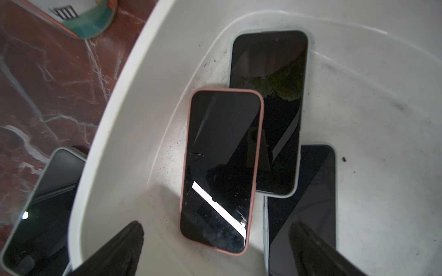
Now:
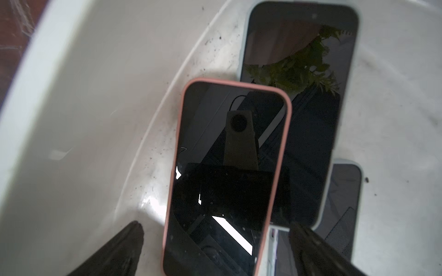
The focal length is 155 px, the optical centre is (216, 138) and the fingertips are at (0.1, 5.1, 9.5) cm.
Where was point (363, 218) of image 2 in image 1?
[344, 193]
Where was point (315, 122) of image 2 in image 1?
[284, 112]
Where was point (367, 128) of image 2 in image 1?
[338, 116]
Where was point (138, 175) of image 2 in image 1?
[161, 158]
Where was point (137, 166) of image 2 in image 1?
[161, 151]
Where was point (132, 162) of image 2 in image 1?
[157, 148]
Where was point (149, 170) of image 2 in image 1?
[169, 155]
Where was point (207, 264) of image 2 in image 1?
[211, 223]
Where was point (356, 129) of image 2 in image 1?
[328, 118]
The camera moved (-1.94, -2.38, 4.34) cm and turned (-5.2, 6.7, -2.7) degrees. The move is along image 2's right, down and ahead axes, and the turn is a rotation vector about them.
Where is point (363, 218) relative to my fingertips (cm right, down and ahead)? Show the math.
In image 1: (344, 193)
Lens distortion: small
Corrected for the turn = (344, 193) rotated by (5.2, -6.7, 2.7) degrees = (311, 179)
Parallax in x = 311 − 363 = -52 px
Pixels from centre = 311 − 216 = 95 px
Depth = (focal length × move right − pixels from centre × move ahead) ÷ parallax = (155 × (-1.94) − 95 × 4.34) ÷ (-52) = (-300.7 − 412.3) ÷ (-52) = -713 ÷ (-52) = 13.7 cm
Right of the camera ≈ 13.1 cm
Down from the camera ≈ 6.6 cm
Offset = (right, down, depth) − fingertips = (13.1, 6.6, 13.7) − (0.1, 5.1, 9.5) = (13.0, 1.5, 4.2) cm
Between the fingers? no
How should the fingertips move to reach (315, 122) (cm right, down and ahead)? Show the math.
In image 1: (284, 112)
Lens distortion: small
Corrected for the turn = (284, 112) rotated by (5.2, -6.7, 2.7) degrees = (266, 101)
Parallax in x = 266 − 315 = -49 px
Pixels from centre = 266 − 216 = 50 px
Depth = (focal length × move right − pixels from centre × move ahead) ÷ parallax = (155 × (-1.94) − 50 × 4.34) ÷ (-49) = (-300.7 − 217) ÷ (-49) = -517.7 ÷ (-49) = 10.6 cm
Right of the camera = (x − centre x) × depth ÷ focal length = (315 − 216) × 10.6 ÷ 155 = 6.8 cm
Down from the camera = (y − centre y) × depth ÷ focal length = (122 − 138) × 10.6 ÷ 155 = -1.1 cm
Offset = (right, down, depth) − fingertips = (6.8, -1.1, 10.6) − (0.1, 5.1, 9.5) = (6.7, -6.2, 1.1) cm
Between the fingers? no
